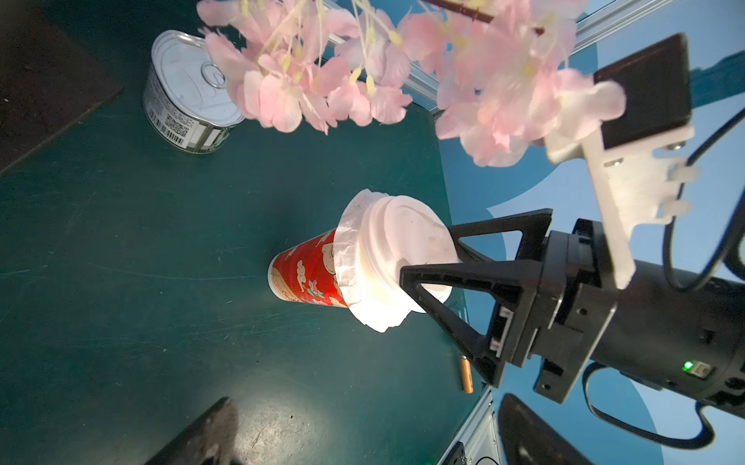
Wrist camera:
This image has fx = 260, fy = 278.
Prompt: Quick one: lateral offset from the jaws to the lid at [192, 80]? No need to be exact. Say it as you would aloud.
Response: Left by six inches

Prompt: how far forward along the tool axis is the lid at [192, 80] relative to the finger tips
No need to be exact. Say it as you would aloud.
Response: Eight inches

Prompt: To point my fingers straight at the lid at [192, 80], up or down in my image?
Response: Up

